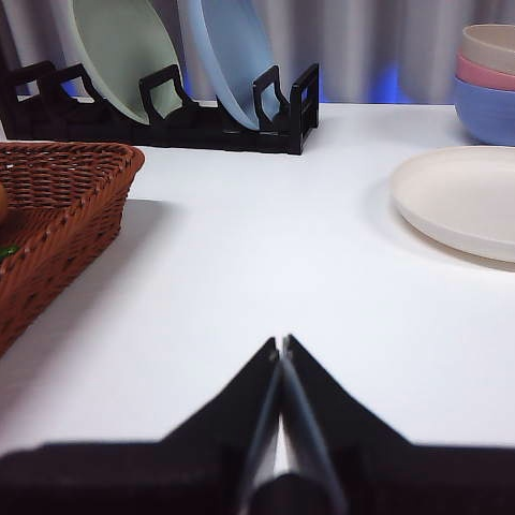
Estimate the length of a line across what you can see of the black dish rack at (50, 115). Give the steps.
True span ≈ 9.0 cm
Opposite edges: (156, 72), (156, 146)
Span in the image = 146 - 72 = 74 px
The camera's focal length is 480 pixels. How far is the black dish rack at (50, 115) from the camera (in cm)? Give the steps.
Distance from the camera = focal length · true span / span in the image = 480 · 9.0 / 74 = 58.4 cm
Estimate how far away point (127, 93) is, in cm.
58.8
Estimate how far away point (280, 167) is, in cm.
52.9
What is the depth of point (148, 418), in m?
0.248
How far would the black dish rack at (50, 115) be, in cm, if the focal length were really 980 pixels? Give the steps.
Distance from the camera = focal length · true span / span in the image = 980 · 9.0 / 74 = 119.2 cm
